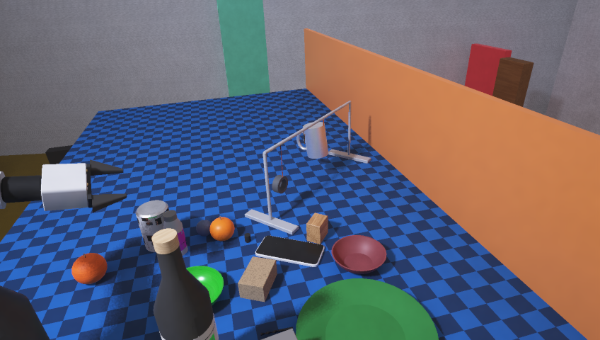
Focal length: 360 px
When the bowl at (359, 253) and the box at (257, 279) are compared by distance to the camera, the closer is the box.
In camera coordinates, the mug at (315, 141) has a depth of 44 inches.
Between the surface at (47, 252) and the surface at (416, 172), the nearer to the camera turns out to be the surface at (47, 252).
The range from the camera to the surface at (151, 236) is 34 inches.
